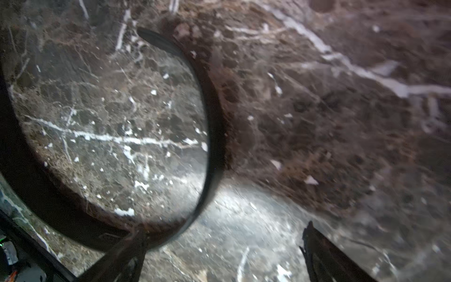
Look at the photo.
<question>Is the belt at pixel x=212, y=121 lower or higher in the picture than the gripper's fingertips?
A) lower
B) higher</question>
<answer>B</answer>
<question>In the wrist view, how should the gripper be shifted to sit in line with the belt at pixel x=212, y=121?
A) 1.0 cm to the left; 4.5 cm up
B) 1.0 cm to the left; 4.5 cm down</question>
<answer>A</answer>
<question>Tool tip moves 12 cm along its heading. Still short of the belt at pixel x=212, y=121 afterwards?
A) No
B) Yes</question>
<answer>A</answer>
